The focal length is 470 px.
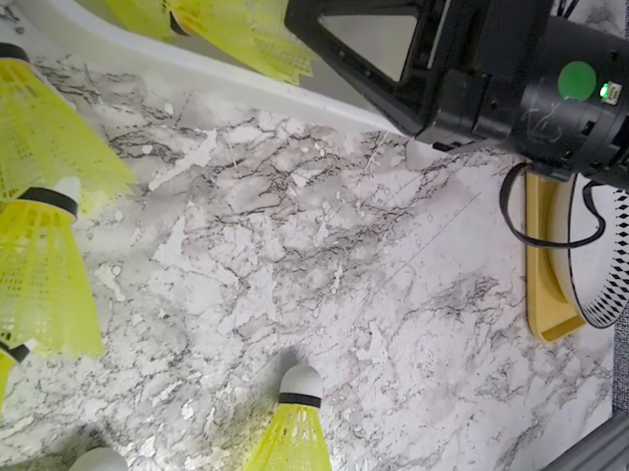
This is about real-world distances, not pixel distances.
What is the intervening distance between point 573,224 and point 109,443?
49.4 centimetres

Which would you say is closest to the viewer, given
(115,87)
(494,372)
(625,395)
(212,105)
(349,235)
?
(115,87)

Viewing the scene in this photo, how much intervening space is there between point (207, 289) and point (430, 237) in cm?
19.6

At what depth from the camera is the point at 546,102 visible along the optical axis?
180 millimetres

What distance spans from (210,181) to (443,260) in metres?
0.216

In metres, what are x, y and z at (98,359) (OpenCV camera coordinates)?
(-0.104, 0.057, 0.226)

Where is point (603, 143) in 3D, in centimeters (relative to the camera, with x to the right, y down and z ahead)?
(11.7, -3.4, 18.6)

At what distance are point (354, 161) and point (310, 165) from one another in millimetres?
39

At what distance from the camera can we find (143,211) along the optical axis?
23.7 cm

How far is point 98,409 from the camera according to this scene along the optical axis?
22.6 cm

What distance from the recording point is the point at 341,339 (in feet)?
1.054

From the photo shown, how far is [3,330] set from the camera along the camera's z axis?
0.555 ft

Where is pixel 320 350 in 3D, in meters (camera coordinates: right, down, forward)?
(0.005, 0.073, 0.310)

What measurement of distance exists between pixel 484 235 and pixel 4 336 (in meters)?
0.372

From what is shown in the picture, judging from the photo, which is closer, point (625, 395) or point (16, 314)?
point (16, 314)

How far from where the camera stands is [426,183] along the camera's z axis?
37.0 cm

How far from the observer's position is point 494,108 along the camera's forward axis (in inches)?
6.68

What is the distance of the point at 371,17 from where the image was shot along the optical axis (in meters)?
0.207

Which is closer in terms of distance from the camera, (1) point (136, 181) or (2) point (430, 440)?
(1) point (136, 181)

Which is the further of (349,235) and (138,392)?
(349,235)

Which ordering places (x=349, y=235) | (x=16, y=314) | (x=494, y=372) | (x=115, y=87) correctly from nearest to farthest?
(x=16, y=314), (x=115, y=87), (x=349, y=235), (x=494, y=372)

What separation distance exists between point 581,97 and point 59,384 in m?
0.252

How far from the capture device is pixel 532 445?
19.51 inches
